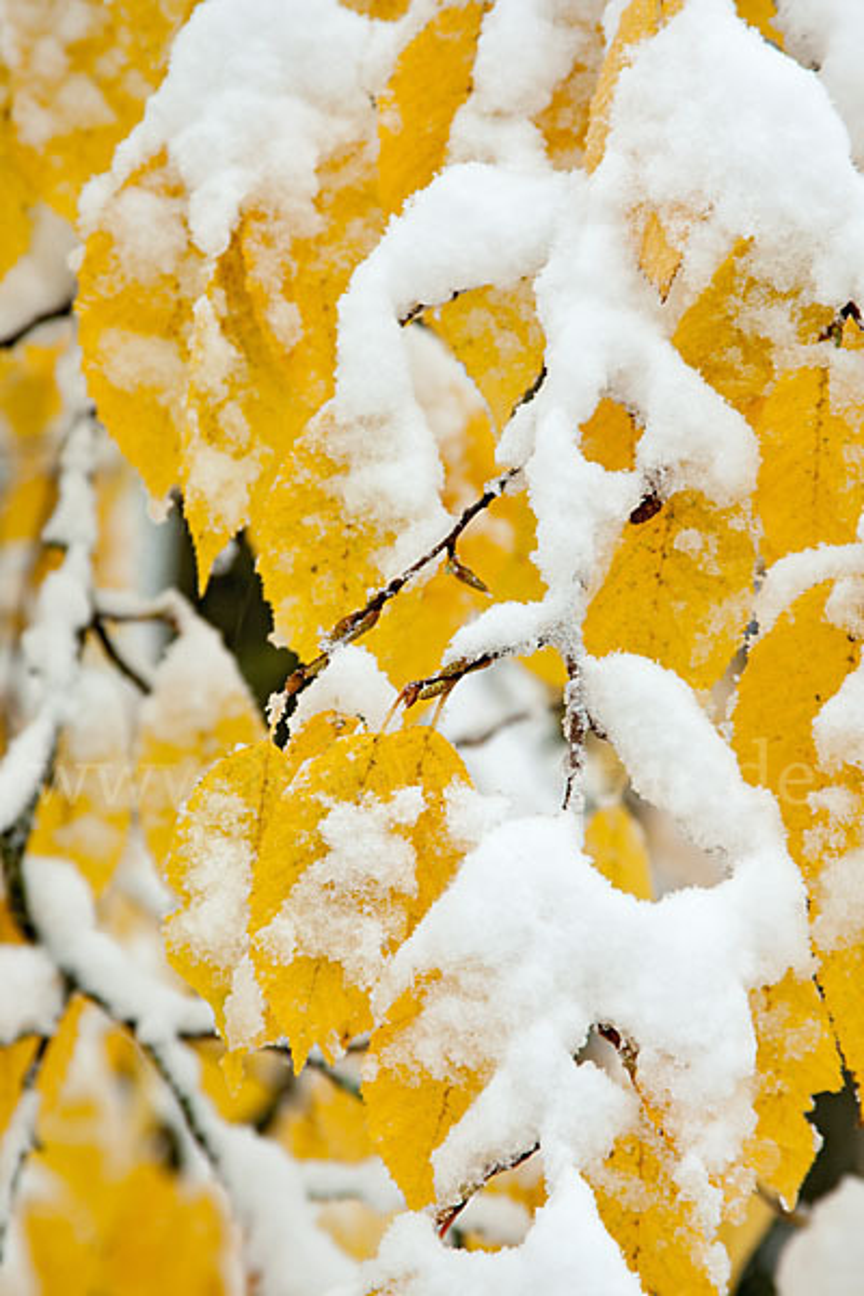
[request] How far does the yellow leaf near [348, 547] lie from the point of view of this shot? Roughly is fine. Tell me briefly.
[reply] The distance from the camera to the yellow leaf near [348, 547] is 0.45 m.
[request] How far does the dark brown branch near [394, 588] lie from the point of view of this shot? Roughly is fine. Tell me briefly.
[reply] The distance from the camera to the dark brown branch near [394, 588] is 0.42 m.
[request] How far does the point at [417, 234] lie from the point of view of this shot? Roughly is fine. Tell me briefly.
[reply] The distance from the camera to the point at [417, 234] is 0.45 m.
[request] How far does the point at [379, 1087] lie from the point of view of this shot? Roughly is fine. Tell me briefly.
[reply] The distance from the camera to the point at [379, 1087] is 0.40 m.
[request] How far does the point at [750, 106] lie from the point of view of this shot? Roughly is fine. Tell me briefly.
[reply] The distance from the camera to the point at [750, 106] is 0.42 m.
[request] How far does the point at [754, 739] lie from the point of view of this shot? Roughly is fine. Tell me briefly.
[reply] The distance from the camera to the point at [754, 739] is 0.43 m.
